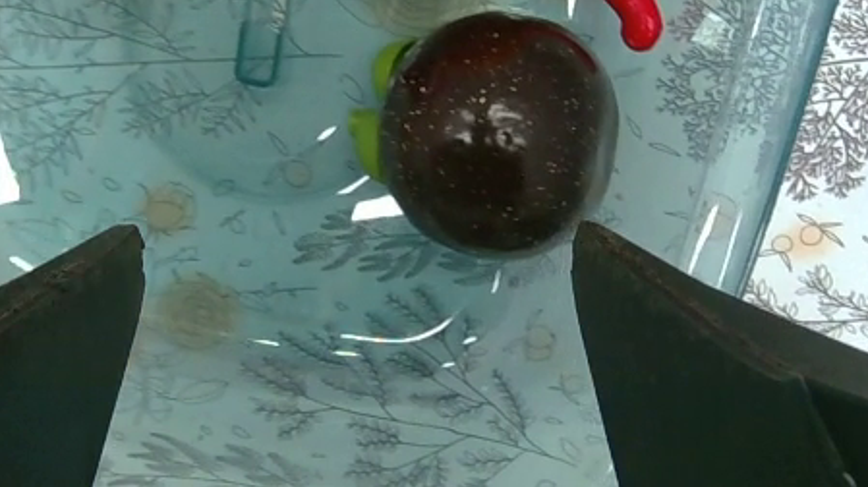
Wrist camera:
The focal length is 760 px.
How do the dark round fruit at pixel (499, 118) and the blue tray at pixel (356, 418) compare, which is closer to the camera?
the dark round fruit
Is the dark round fruit at pixel (499, 118)'s width bigger than 10 cm?
no
dist the dark round fruit at pixel (499, 118) to the blue tray at pixel (356, 418)?
around 14.4 cm
